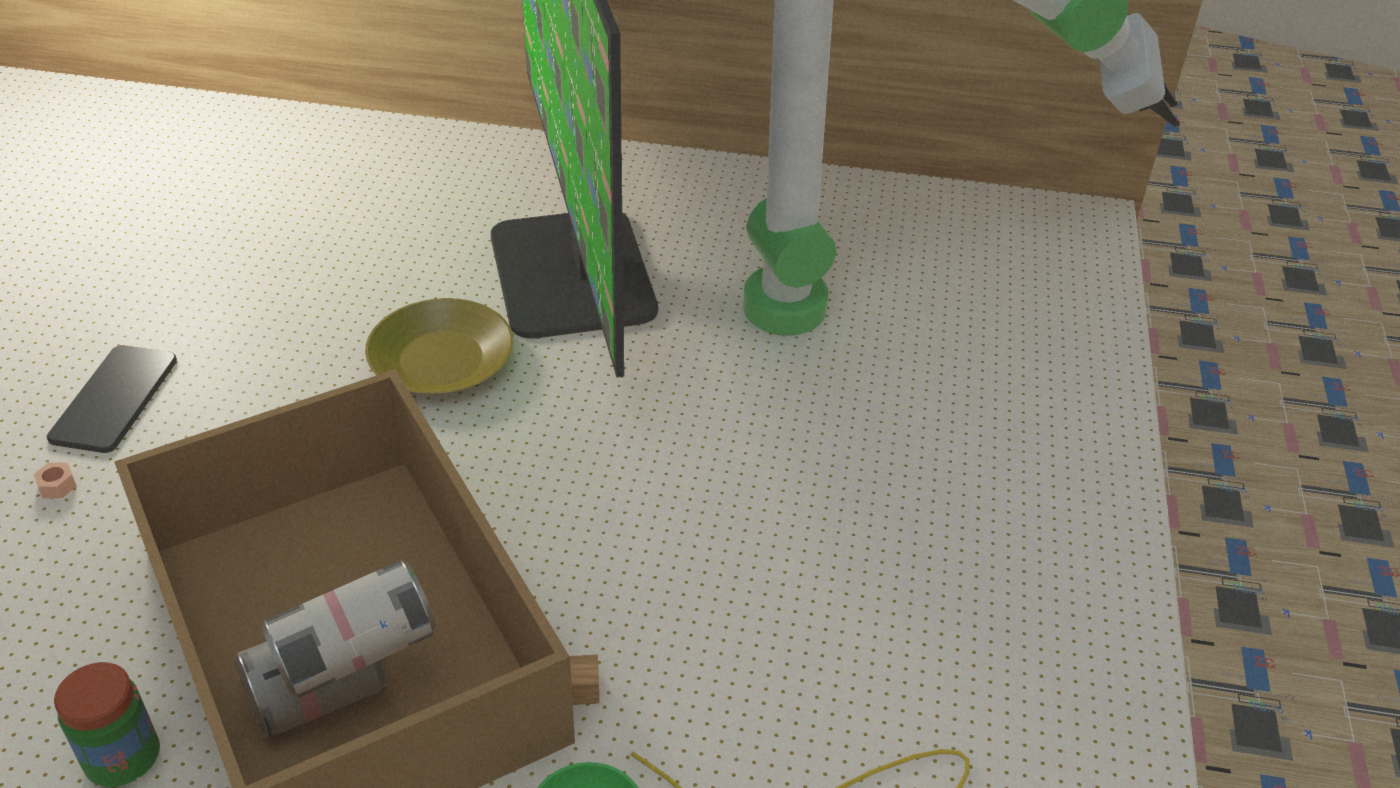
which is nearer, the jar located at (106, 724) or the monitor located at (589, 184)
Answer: The jar
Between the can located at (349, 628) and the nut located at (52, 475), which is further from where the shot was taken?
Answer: The nut
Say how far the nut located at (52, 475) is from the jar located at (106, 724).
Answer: Around 0.39 metres
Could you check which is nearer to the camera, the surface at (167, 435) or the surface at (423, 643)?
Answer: The surface at (423, 643)
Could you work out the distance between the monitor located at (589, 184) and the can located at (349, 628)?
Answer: Around 0.49 metres
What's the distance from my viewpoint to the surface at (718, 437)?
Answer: Around 1.42 metres
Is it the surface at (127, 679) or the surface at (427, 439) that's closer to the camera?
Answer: The surface at (127, 679)
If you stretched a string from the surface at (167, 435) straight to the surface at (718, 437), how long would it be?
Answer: Around 0.56 metres
